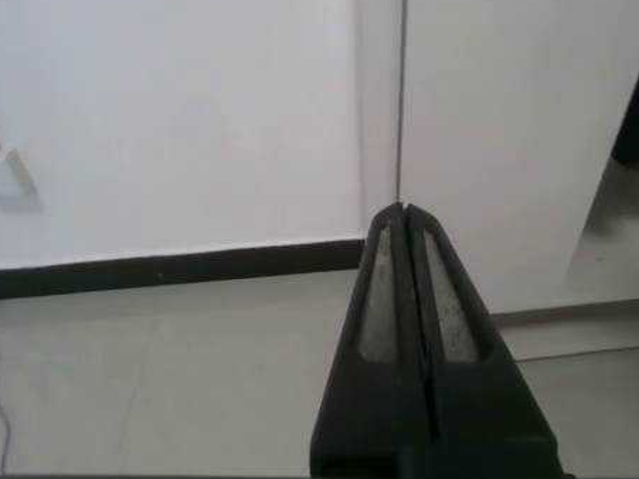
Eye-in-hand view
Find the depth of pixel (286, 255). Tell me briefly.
814 mm.
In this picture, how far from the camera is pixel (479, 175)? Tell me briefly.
Its depth is about 463 mm.
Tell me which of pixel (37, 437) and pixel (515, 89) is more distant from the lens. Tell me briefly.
Pixel (37, 437) is more distant.
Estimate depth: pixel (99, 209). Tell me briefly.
Depth: 751 mm.
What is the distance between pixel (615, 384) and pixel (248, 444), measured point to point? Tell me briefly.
~555 mm
